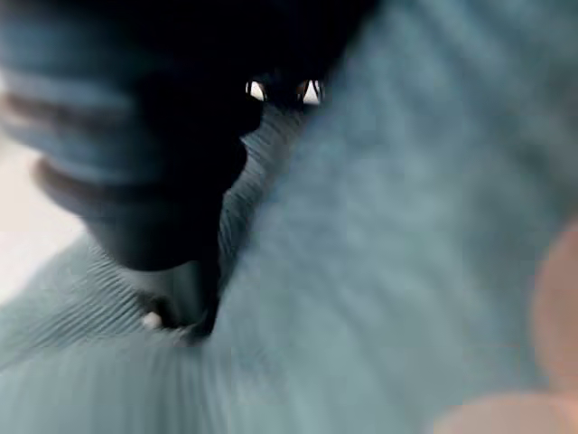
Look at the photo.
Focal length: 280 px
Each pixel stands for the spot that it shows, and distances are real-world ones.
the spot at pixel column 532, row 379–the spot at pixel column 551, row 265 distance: 0.040 m
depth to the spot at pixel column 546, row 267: 0.103 m
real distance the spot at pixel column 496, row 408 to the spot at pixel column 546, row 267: 0.053 m
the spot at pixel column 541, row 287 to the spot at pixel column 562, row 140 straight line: 0.056 m
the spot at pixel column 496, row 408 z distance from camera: 0.100 m
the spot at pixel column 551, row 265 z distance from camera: 0.102 m
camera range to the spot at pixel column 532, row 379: 0.097 m
